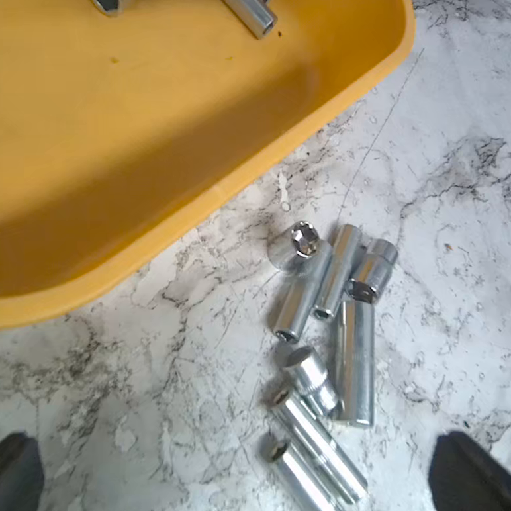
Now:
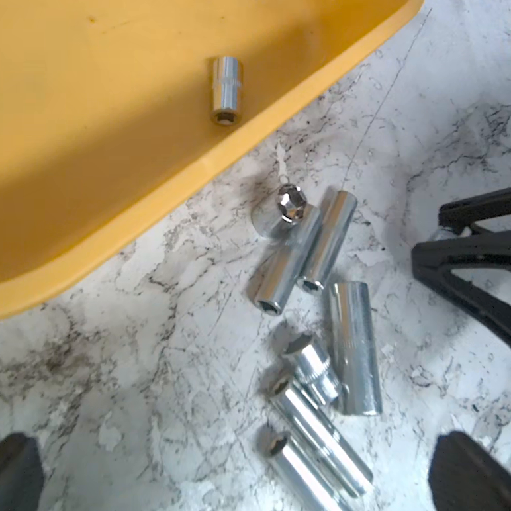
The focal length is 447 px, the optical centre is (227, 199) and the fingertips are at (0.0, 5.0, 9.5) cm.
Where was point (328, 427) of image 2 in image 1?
[326, 437]
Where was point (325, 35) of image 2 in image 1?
[324, 73]
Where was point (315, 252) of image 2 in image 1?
[325, 282]
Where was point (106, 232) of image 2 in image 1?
[127, 251]
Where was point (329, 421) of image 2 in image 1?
[327, 431]
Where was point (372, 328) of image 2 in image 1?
[370, 345]
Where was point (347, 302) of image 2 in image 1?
[349, 321]
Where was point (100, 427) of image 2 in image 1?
[117, 429]
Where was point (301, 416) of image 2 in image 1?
[300, 426]
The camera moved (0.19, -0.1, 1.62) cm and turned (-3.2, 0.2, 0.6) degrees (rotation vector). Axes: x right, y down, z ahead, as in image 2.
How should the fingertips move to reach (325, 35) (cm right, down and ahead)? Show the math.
Match in image 1: (324, 73)
Lens distortion: small, but non-square pixels can throw off triangulation
Estimated depth ≈ 22.2 cm
Right of the camera ≈ 4.9 cm
Down from the camera ≈ -7.6 cm
From the fingertips = (right, down, depth) − fingertips = (4.9, -7.6, 22.2) − (0.0, 5.0, 9.5) = (4.9, -12.6, 12.7) cm
Between the fingers? no
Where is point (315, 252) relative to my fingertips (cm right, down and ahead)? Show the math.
Match in image 1: (325, 282)
Lens distortion: small
Corrected for the turn = (325, 282) rotated by (3.2, -0.2, -0.6) degrees = (323, 255)
Shift in x = 323 − 315 = 8 px, too small to triangulate
Estimated depth ≈ 18.0 cm
Right of the camera = (x − centre x) × depth / focal length = (315 − 227) × 18.0 / 447 = 3.5 cm
Down from the camera = (y − centre y) × depth / focal length = (252 − 199) × 18.0 / 447 = 2.1 cm
From the fingertips = (right, down, depth) − fingertips = (3.5, 2.1, 18.0) − (0.0, 5.0, 9.5) = (3.5, -2.9, 8.5) cm
Between the fingers? no
